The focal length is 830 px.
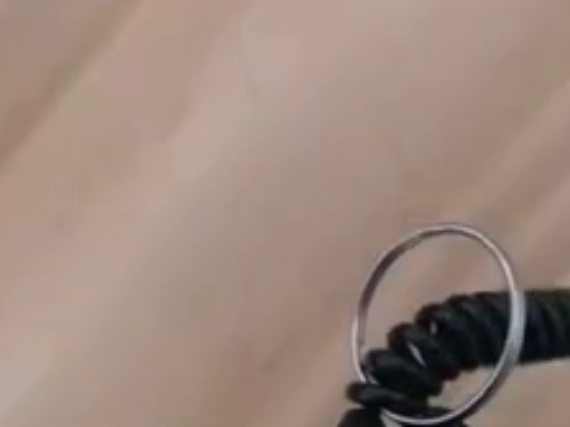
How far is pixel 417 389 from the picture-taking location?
0.350ft

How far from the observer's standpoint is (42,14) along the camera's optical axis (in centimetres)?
20.1

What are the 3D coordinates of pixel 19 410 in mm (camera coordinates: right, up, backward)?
(-60, -45, -186)

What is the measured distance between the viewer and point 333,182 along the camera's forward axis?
175 millimetres

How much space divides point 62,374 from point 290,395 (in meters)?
0.053

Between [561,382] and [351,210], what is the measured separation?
5.4 centimetres

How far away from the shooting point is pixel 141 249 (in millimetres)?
185

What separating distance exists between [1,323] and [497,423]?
0.113m

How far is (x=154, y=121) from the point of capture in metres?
0.189

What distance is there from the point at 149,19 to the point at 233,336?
0.074m

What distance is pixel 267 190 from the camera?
179mm

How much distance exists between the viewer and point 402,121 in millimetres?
173

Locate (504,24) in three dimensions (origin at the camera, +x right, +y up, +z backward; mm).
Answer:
(45, 38, -170)

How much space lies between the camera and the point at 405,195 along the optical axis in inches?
6.69

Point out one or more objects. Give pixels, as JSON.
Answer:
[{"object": "metal ring", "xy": [435, 233]}]
